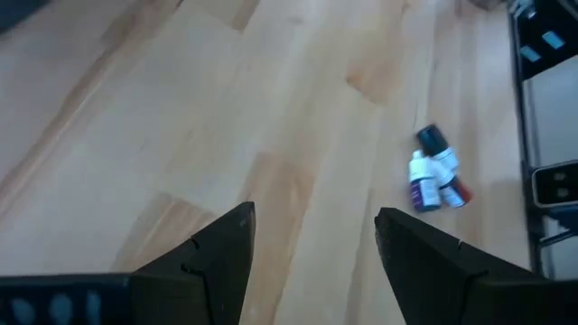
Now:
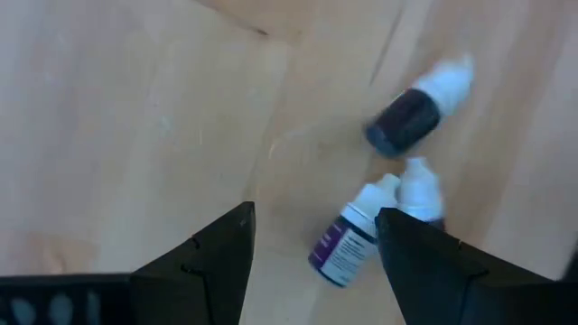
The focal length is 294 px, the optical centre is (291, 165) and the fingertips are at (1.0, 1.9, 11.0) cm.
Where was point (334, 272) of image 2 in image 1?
[429, 200]
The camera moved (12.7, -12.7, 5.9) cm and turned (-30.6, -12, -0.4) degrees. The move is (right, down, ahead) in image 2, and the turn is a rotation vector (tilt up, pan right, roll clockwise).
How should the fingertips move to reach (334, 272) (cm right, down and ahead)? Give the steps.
Same point in image 1: (429, 200)
Lens distortion: small
With the camera's turn undone = (429, 200) rotated by (30.6, 12, 0.4) degrees = (533, 29)
Shift in y = 29 - 272 = -243 px
Pixels from centre = 29 - 165 = -136 px
Depth = (focal length · move down - pixels from centre · move ahead) / shift = (294 · (-12.7) - (-136) · 5.9) / (-243) = (-3733.8 - (-802.4)) / (-243) = -2931.4 / (-243) = 12.1 cm
Right of the camera = (x - centre x) · depth / focal length = (334 - 291) · 12.1 / 294 = 1.8 cm
Down from the camera = (y - centre y) · depth / focal length = (272 - 165) · 12.1 / 294 = 4.4 cm
Offset = (right, down, depth) - fingertips = (1.8, 4.4, 12.1) - (1.0, 1.9, 11.0) = (0.8, 2.5, 1.1) cm
Is that point where the fingertips would close? no
